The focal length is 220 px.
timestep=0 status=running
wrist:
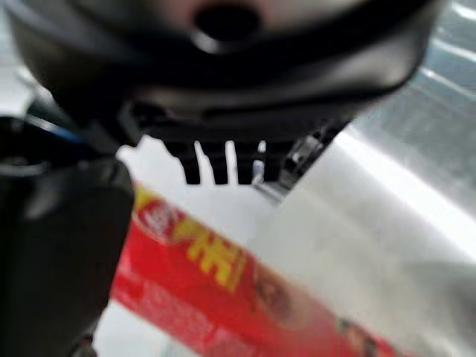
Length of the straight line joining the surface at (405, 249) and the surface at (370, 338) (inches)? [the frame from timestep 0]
Approximately 2.8 inches.
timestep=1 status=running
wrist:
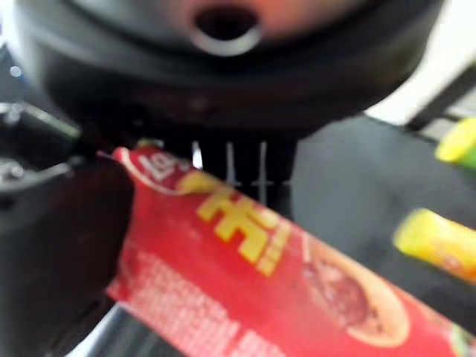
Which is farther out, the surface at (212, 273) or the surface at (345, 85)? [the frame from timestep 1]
The surface at (212, 273) is further away.
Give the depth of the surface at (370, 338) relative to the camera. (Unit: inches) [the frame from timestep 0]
About 5.9 inches.
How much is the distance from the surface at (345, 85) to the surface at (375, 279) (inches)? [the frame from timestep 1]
About 3.0 inches apart.
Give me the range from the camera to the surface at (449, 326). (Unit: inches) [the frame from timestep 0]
Maybe 5.3 inches.
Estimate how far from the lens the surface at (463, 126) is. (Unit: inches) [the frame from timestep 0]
Looks like 6.8 inches.
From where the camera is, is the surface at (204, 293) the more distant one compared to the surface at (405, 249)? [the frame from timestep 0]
nope
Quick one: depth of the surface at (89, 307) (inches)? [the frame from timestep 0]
3.3 inches or so.
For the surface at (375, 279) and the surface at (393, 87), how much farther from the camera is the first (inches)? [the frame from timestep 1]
It's 1.0 inches farther away.
